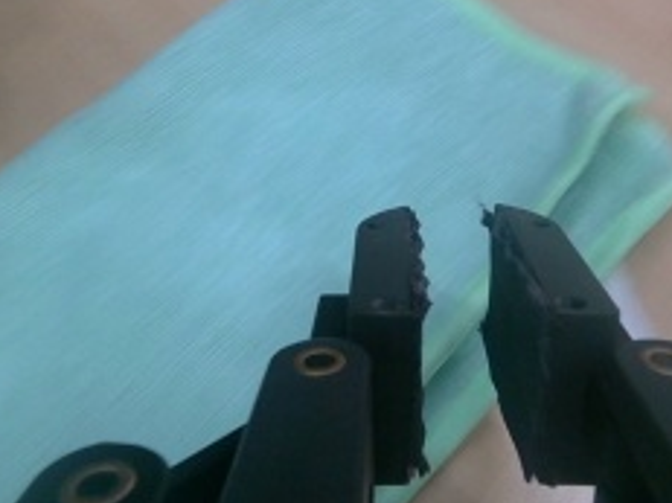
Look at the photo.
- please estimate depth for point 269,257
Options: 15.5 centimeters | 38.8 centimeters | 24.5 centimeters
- 15.5 centimeters
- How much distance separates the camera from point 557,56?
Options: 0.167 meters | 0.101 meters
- 0.167 meters
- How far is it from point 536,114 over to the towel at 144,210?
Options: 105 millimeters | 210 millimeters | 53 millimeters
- 105 millimeters
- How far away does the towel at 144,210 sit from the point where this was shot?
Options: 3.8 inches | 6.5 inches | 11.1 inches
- 6.5 inches
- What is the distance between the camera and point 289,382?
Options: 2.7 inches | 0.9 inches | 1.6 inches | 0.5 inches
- 2.7 inches
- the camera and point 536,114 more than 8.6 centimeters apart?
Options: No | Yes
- Yes
